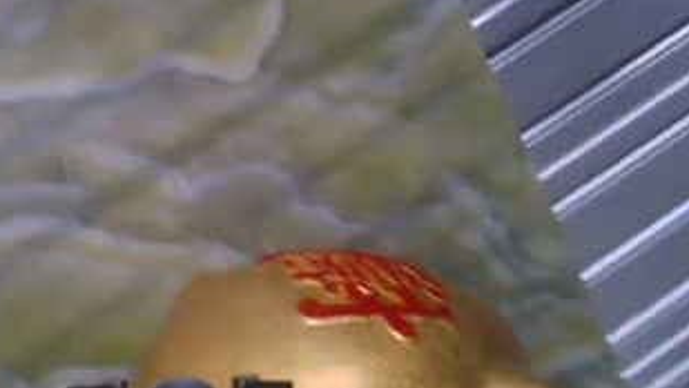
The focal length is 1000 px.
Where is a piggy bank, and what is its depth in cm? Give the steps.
Pixel: (348, 353)
Endpoints: (170, 315), (529, 373)
Apparent size = √((529 − 170)² + (373 − 315)²) = 364 px
Real size ≈ 12.3 cm
Depth = focal length × real size / apparent size = 1000 × 12.3 / 364 = 33.8 cm
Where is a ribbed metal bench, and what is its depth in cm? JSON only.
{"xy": [683, 18], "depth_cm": 43.8}
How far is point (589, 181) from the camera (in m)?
0.446
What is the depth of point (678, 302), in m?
0.477
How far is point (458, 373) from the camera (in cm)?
32.5
